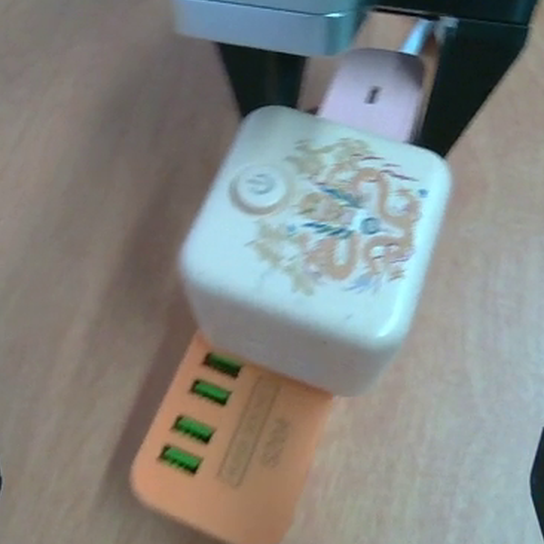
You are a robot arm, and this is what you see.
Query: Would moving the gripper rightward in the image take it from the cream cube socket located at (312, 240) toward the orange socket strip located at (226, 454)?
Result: no
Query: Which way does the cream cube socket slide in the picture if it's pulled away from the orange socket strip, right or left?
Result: right
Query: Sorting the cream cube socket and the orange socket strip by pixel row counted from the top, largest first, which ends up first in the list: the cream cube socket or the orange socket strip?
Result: the orange socket strip
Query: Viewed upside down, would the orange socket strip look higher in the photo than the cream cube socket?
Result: yes
